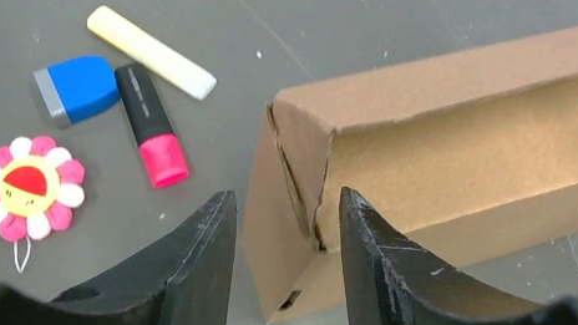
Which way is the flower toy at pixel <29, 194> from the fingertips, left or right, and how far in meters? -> Left by 0.169 m.
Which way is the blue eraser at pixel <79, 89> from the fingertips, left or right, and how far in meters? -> Left by 0.152 m.
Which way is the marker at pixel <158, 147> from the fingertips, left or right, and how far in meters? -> Left by 0.090 m.
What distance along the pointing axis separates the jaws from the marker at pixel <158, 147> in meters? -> 0.136 m.
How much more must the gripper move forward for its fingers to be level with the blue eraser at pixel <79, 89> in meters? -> 0.174 m.
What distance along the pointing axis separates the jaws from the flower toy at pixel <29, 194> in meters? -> 0.094 m.
